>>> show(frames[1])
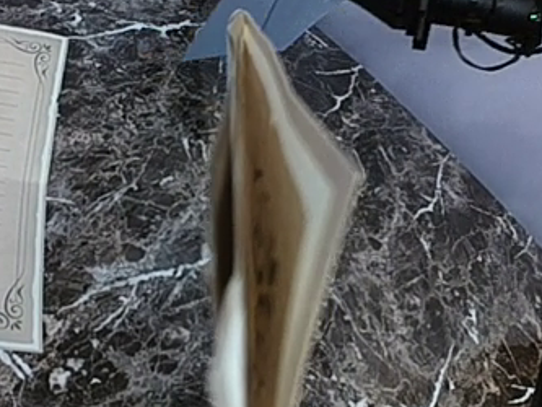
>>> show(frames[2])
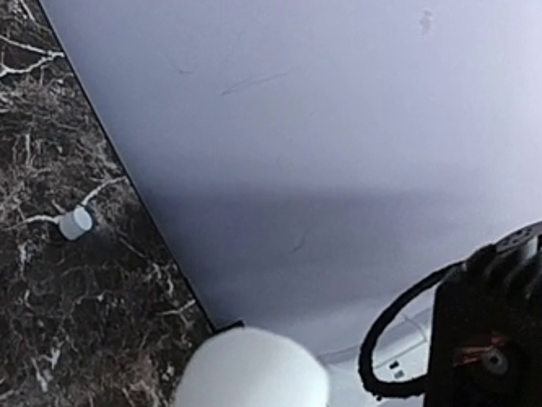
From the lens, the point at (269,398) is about 6.3 centimetres away.
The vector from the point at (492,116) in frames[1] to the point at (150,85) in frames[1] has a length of 51.6 centimetres.
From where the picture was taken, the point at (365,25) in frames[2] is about 62.5 centimetres away.
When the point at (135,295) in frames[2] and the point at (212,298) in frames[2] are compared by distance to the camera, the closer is the point at (135,295) in frames[2].
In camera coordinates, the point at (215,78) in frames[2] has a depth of 68.3 centimetres.
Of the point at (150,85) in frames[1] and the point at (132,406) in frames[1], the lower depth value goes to the point at (132,406) in frames[1].
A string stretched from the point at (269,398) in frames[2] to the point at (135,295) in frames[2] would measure 51.8 centimetres.
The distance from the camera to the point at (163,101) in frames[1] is 50.0 centimetres.
